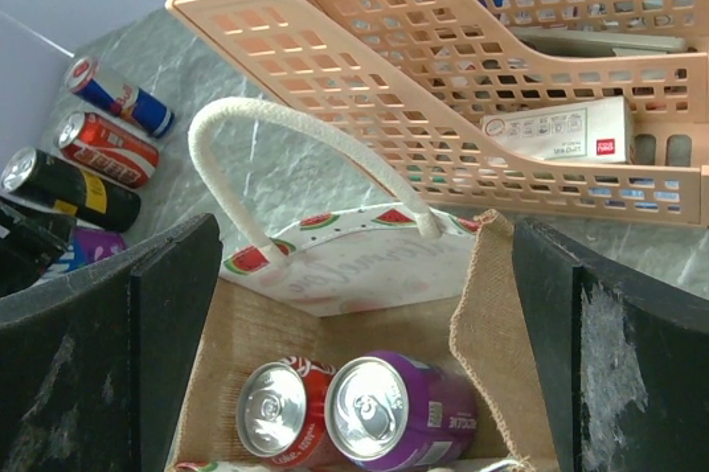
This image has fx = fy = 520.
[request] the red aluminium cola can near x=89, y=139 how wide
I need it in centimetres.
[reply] 5.9 centimeters
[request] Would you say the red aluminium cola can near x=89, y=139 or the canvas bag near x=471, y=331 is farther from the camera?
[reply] the red aluminium cola can
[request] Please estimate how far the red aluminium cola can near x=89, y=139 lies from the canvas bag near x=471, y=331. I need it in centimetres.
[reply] 53.4 centimeters
